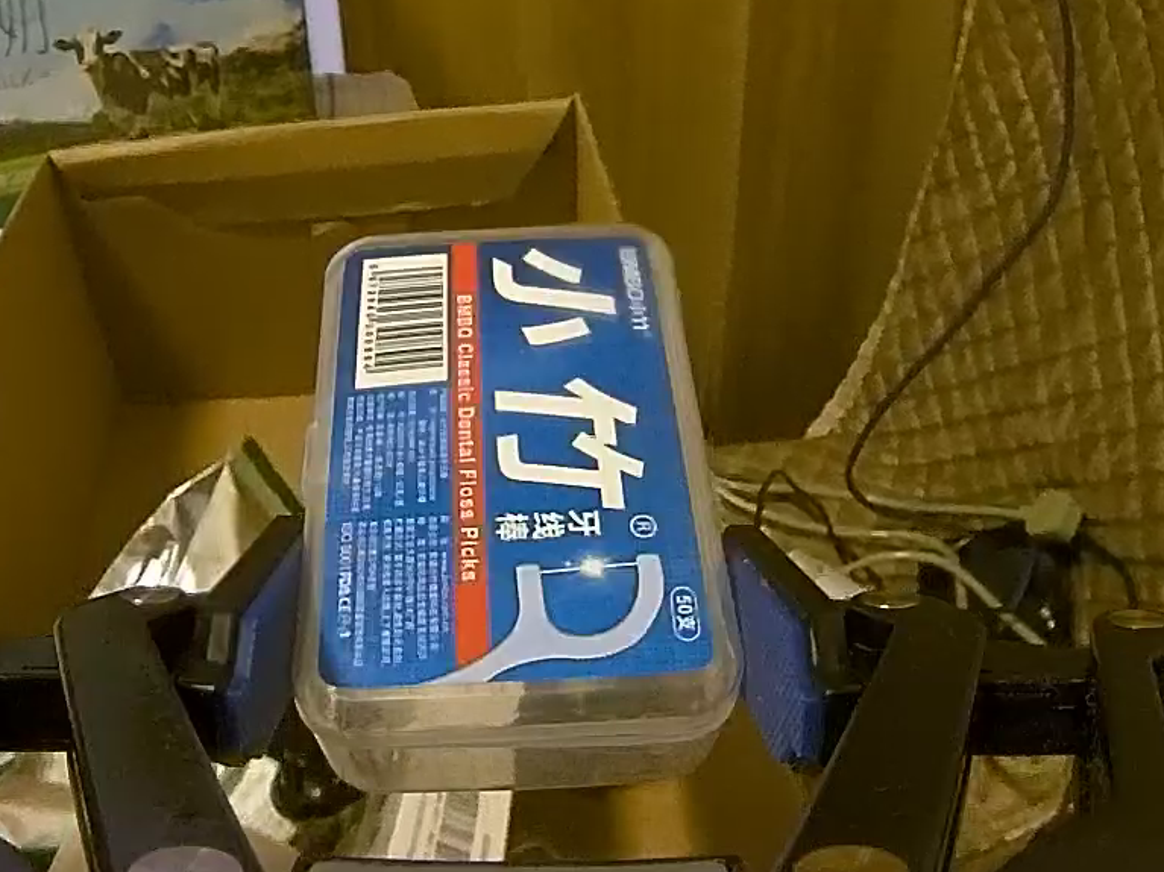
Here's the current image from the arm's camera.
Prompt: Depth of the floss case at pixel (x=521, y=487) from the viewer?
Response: About 13.3 centimetres.

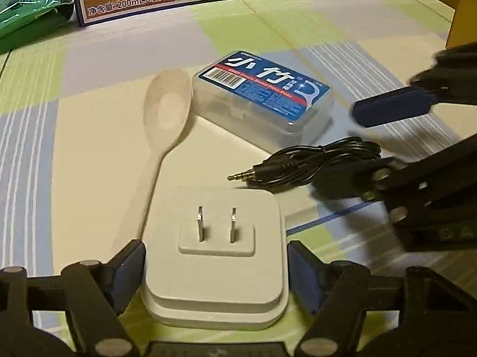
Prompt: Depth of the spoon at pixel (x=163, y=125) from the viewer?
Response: About 23.4 centimetres.

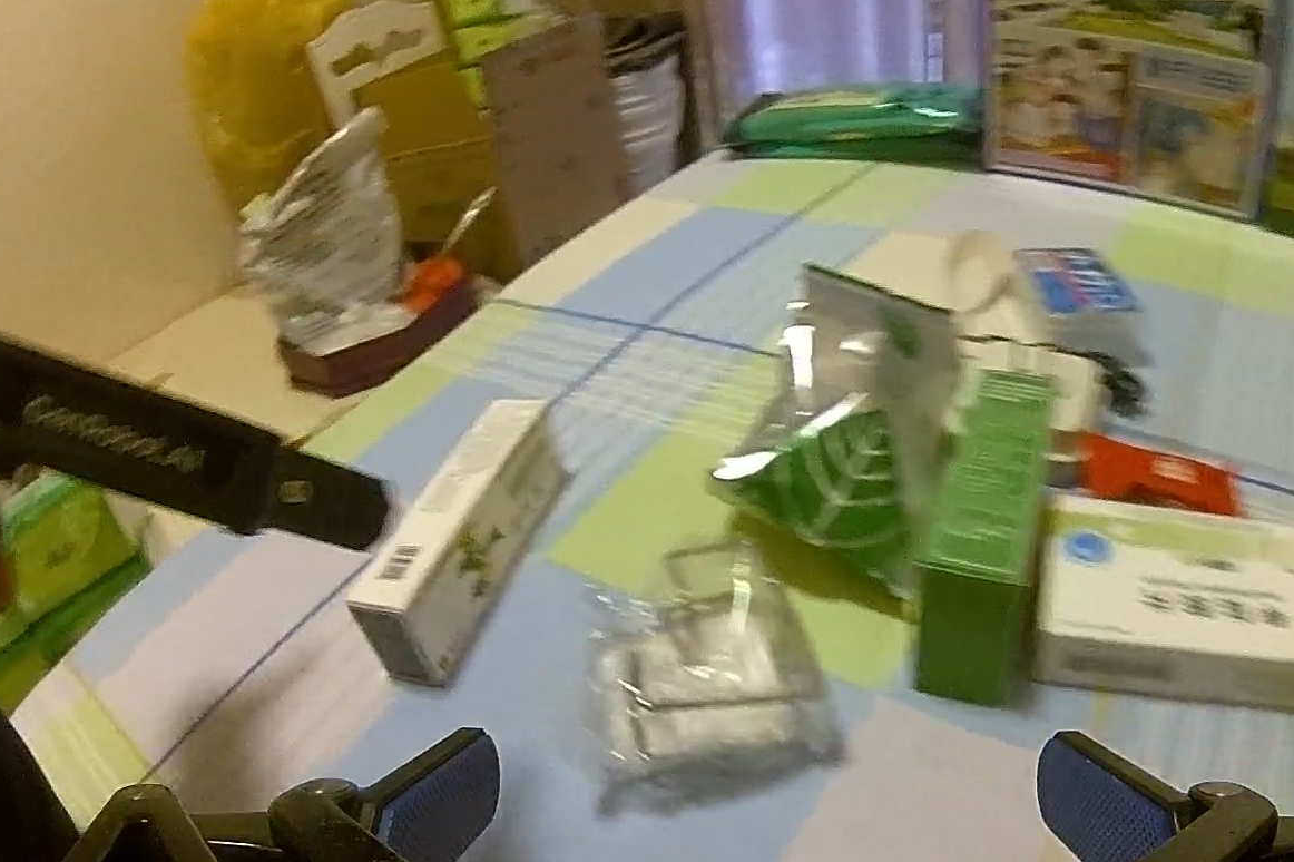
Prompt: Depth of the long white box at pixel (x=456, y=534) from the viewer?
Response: About 28.6 centimetres.

